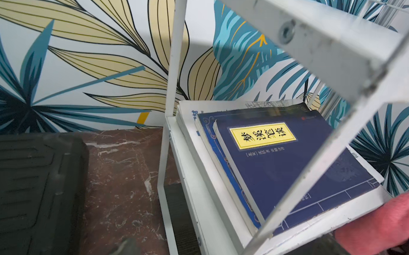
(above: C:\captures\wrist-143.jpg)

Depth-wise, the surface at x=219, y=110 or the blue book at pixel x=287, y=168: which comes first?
the blue book at pixel x=287, y=168

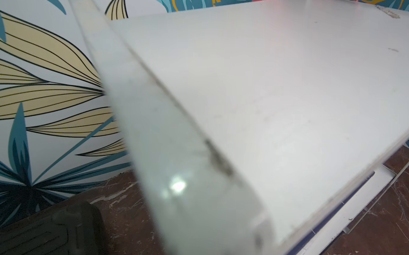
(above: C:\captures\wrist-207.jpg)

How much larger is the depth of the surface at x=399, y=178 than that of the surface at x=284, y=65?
13.5 in

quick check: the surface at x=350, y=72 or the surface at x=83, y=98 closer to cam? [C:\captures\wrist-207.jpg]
the surface at x=350, y=72

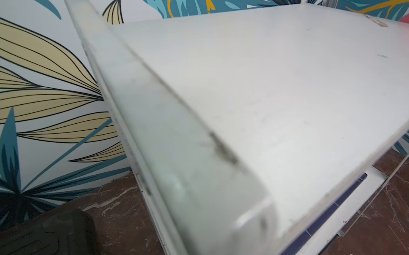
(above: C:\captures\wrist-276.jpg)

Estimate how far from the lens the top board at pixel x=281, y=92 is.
3.2 in

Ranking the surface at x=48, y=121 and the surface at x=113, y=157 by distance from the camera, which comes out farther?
the surface at x=113, y=157

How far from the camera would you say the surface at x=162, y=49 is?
4.2 in

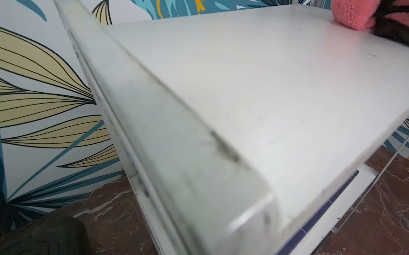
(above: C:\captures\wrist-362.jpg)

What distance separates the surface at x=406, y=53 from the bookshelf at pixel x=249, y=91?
6.1 in

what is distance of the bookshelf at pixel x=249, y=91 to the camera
2.9 in

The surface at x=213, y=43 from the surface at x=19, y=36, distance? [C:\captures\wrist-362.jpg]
13.2 in

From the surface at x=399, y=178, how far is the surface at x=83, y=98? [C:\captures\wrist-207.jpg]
28.5 in

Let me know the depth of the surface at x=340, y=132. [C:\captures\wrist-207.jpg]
2.3 in

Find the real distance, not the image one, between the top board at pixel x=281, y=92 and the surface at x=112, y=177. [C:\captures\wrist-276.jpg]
20.2 in

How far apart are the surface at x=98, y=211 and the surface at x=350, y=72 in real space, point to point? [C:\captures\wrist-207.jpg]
16.8 in

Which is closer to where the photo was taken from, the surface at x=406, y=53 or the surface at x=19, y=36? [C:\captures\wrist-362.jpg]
the surface at x=406, y=53

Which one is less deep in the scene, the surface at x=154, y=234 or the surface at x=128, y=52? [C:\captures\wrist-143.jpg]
the surface at x=154, y=234

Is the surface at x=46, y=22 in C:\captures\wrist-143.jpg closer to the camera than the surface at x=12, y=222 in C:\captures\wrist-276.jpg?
yes

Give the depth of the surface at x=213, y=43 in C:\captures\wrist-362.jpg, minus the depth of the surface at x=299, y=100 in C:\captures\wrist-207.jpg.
1.9 in

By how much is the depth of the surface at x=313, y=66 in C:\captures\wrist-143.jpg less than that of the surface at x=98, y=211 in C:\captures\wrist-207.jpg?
12.6 in

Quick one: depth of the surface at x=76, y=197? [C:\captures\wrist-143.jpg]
11.7 in

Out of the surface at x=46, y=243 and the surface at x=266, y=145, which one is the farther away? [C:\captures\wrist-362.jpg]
the surface at x=46, y=243

